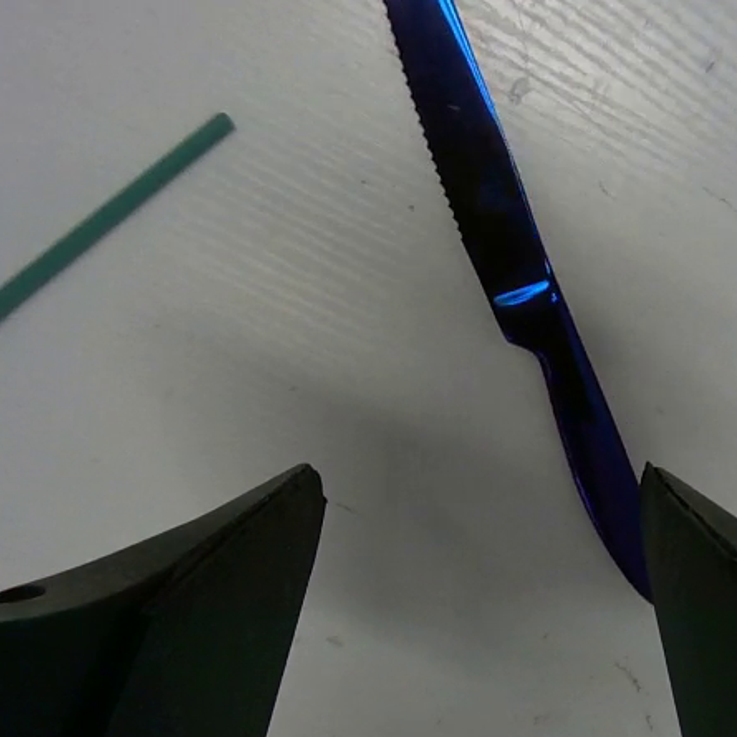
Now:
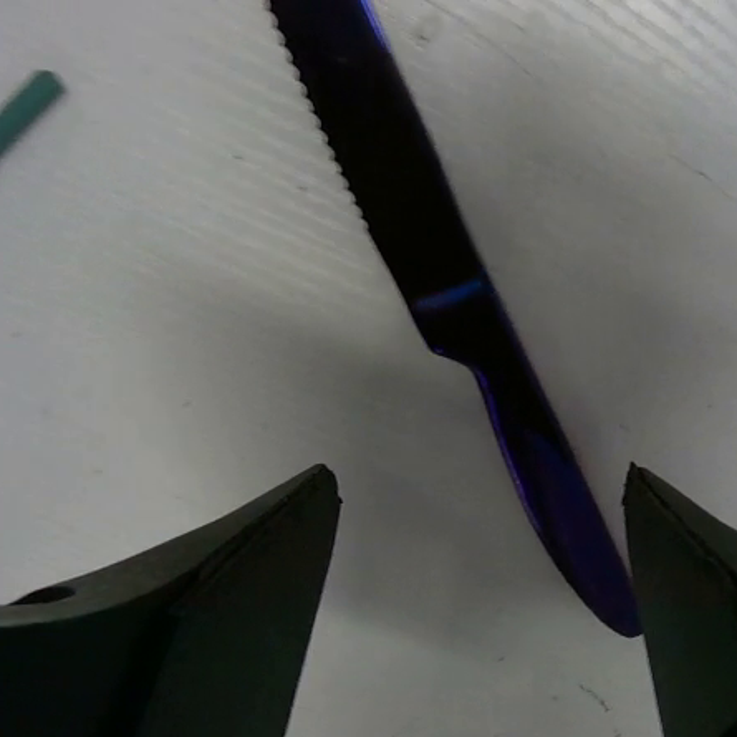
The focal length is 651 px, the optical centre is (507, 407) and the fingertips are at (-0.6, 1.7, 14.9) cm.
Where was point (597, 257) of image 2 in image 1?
[640, 265]
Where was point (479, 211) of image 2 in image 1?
[549, 225]
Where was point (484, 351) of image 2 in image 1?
[548, 341]
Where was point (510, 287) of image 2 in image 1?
[570, 289]
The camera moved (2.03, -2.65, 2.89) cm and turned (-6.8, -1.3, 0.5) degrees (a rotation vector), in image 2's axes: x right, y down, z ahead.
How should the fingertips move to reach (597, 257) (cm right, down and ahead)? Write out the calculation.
Same point in image 1: (640, 265)
Lens distortion: small
Corrected for the turn = (640, 265) rotated by (6.8, 1.3, -0.5) degrees = (659, 179)
Disparity in y = 179 − 257 = -78 px
Pixels from centre = 179 − 407 = -228 px
Depth = (focal length × move down − pixels from centre × move ahead) ÷ disparity = (651 × (-2.65) − (-228) × 2.89) ÷ (-78) = (-1725.15 − (-658.92)) ÷ (-78) = -1066.23 ÷ (-78) = 13.7 cm
Right of the camera = (x − centre x) × depth ÷ focal length = (597 − 507) × 13.7 ÷ 651 = 1.9 cm
Down from the camera = (y − centre y) × depth ÷ focal length = (257 − 407) × 13.7 ÷ 651 = -3.2 cm
Offset = (right, down, depth) − fingertips = (1.9, -3.2, 13.7) − (-0.6, 1.7, 14.9) = (2.5, -4.9, -1.2) cm
If I closed now, would that point be between the fingertips? no
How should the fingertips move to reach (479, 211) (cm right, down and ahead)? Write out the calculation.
Same point in image 1: (549, 225)
Lens distortion: small
Corrected for the turn = (549, 225) rotated by (6.8, 1.3, -0.5) degrees = (564, 138)
Disparity in x = 564 − 479 = 85 px
Pixels from centre = 564 − 507 = 57 px
Depth = (focal length × move right − pixels from centre × move ahead) ÷ disparity = (651 × 2.03 − 57 × 2.89) ÷ 85 = (1321.53 − 164.73) ÷ 85 = 1156.8 ÷ 85 = 13.6 cm
Right of the camera = (x − centre x) × depth ÷ focal length = (479 − 507) × 13.6 ÷ 651 = -0.6 cm
Down from the camera = (y − centre y) × depth ÷ focal length = (211 − 407) × 13.6 ÷ 651 = -4.1 cm
Offset = (right, down, depth) − fingertips = (-0.6, -4.1, 13.6) − (-0.6, 1.7, 14.9) = (0.0, -5.8, -1.3) cm
If I closed now, would that point be between the fingertips? no
